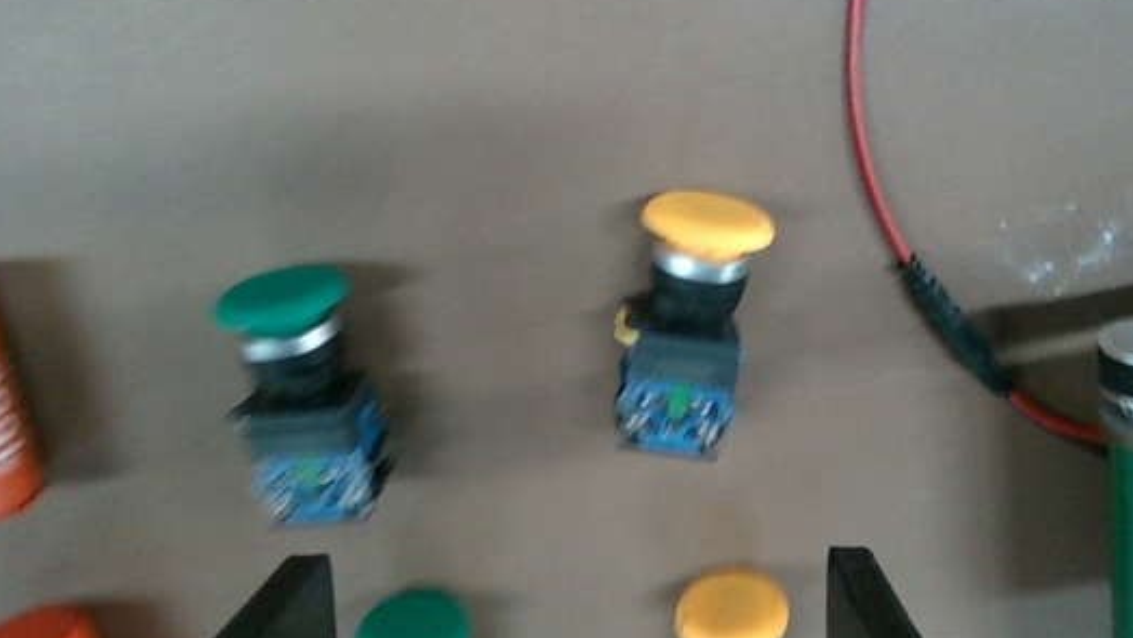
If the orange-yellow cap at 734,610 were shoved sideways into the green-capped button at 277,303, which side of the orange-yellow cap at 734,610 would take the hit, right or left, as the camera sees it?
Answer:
Left.
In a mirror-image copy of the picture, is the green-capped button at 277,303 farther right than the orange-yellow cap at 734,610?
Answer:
Yes.
